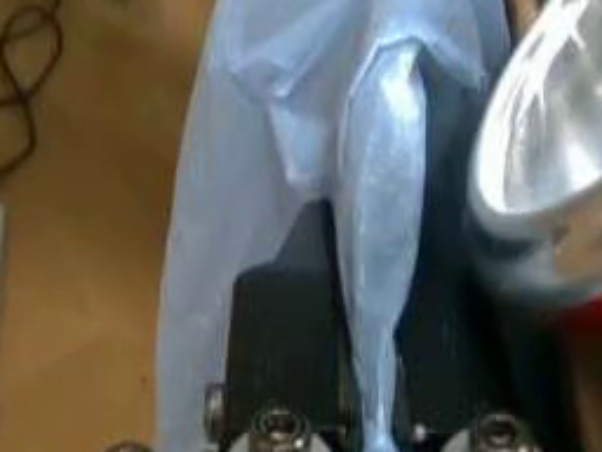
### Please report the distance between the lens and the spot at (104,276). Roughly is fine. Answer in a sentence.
Measured from the camera, the spot at (104,276) is 1078 millimeters away.

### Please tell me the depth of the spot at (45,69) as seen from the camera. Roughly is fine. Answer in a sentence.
Along the camera's viewing axis, the spot at (45,69) is 1213 millimeters out.

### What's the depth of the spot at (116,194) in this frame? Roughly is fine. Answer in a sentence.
Seen from the camera, the spot at (116,194) lies at a depth of 1156 millimeters.

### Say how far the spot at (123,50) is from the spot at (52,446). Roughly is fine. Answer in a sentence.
As the crow flies, the spot at (123,50) to the spot at (52,446) is 583 millimeters.

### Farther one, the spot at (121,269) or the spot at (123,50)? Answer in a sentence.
Between the spot at (123,50) and the spot at (121,269), the one that lies farther from the camera is the spot at (123,50).

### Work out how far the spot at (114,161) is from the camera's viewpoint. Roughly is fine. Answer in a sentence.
In camera coordinates, the spot at (114,161) has a depth of 1185 millimeters.

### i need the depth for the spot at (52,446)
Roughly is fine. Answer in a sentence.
The distance from the camera to the spot at (52,446) comes out to 924 millimeters.

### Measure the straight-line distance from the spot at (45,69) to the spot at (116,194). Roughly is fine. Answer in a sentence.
The spot at (116,194) lies at a distance from the spot at (45,69) of about 206 millimeters.

